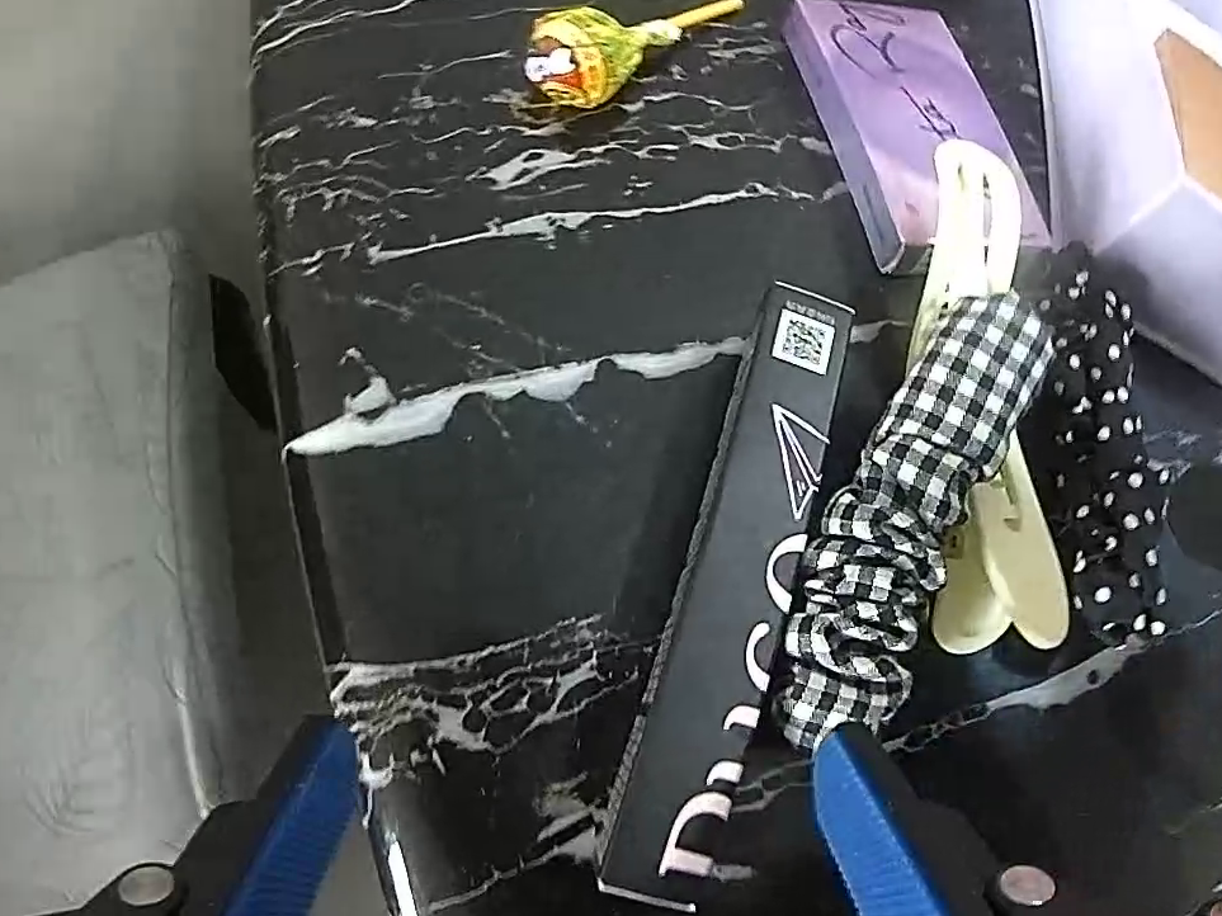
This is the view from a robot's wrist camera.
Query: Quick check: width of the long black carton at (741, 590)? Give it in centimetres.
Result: about 1.9 centimetres
